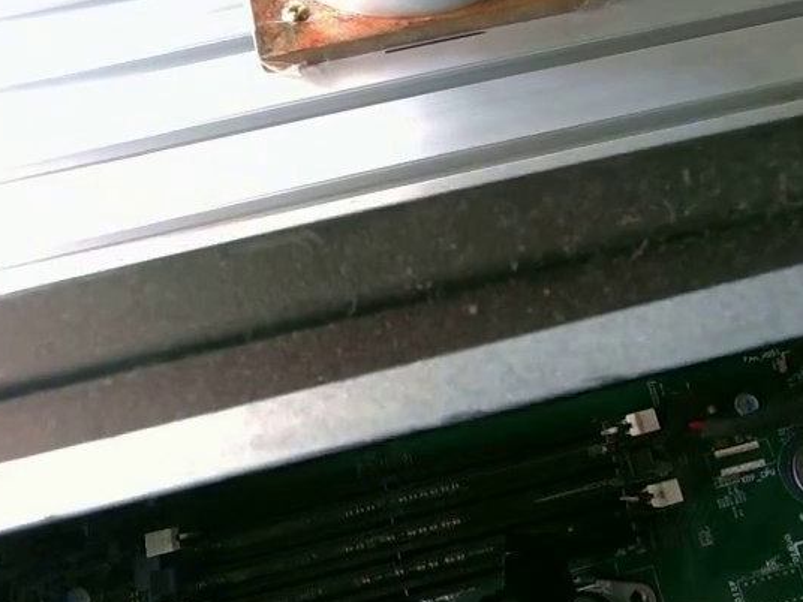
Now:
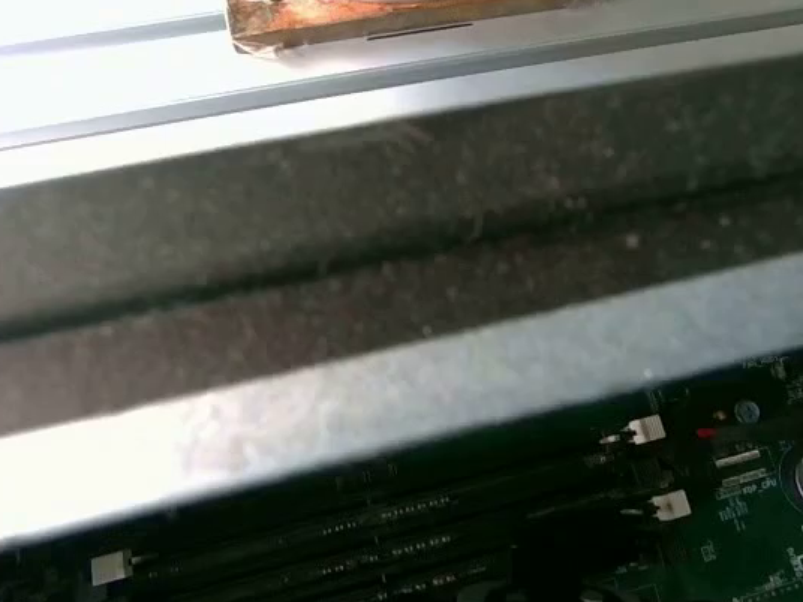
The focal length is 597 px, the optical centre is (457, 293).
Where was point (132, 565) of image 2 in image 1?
[179, 540]
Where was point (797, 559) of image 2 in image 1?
[794, 545]
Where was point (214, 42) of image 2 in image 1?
[243, 64]
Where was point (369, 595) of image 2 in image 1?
[386, 570]
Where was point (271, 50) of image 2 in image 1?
[296, 68]
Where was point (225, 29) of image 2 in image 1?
[254, 50]
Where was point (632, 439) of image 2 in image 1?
[629, 431]
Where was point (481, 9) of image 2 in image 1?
[493, 18]
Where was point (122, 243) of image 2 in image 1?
[115, 323]
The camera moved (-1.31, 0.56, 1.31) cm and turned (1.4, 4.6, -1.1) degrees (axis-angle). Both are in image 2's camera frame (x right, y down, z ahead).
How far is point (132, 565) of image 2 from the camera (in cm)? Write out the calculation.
In image 1: (179, 540)
Lens distortion: small
Corrected for the turn = (179, 540) rotated by (-1.4, -4.6, 1.1) degrees = (110, 562)
Parallax in x = 110 - 132 = -22 px
Pixels from centre = 110 - 457 = -347 px
Depth = (focal length * move right - pixels from centre * move ahead) / parallax = (597 * (-1.31) - (-347) * 1.31) / (-22) = (-782.07 - (-454.57)) / (-22) = -327.5 / (-22) = 14.9 cm
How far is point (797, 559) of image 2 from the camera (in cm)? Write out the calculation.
In image 1: (794, 545)
Lens distortion: small
Corrected for the turn = (794, 545) rotated by (-1.4, -4.6, 1.1) degrees = (732, 558)
Parallax in x = 732 - 797 = -65 px
Pixels from centre = 732 - 457 = 275 px
Depth = (focal length * move right - pixels from centre * move ahead) / parallax = (597 * (-1.31) - 275 * 1.31) / (-65) = (-782.07 - 360.25) / (-65) = -1142.32 / (-65) = 17.6 cm
